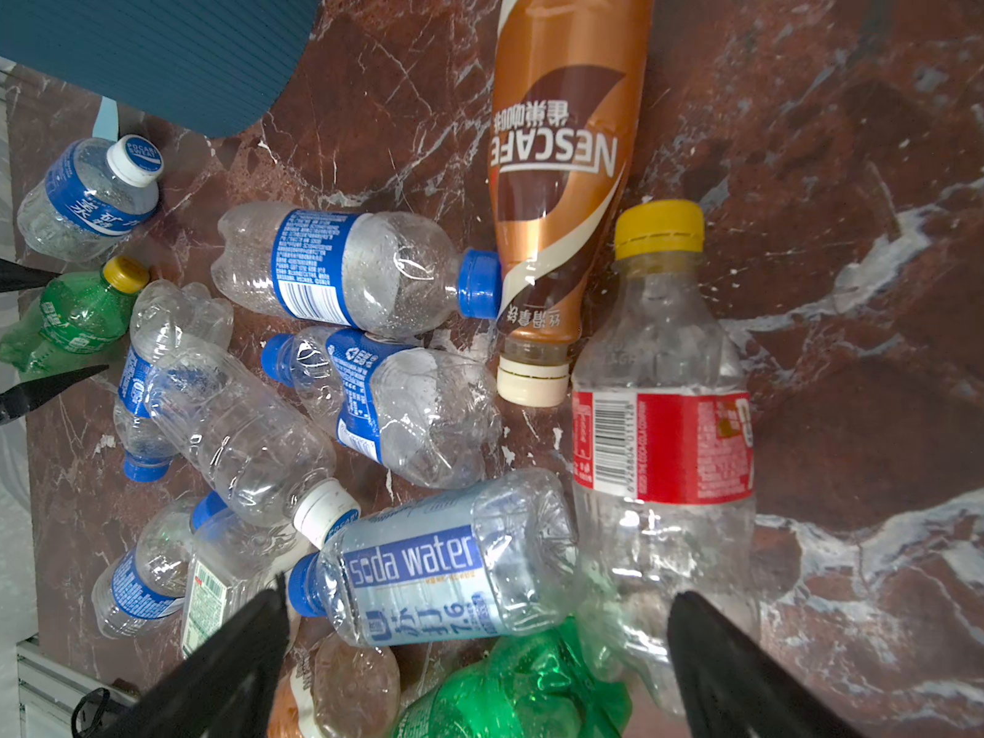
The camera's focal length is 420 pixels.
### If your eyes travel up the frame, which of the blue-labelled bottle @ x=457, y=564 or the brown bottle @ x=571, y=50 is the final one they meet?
the brown bottle

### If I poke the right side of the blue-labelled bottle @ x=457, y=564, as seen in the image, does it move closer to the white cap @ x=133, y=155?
yes

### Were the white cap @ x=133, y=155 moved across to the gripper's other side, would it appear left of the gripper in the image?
no

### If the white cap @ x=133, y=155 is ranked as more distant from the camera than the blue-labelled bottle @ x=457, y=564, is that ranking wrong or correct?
correct

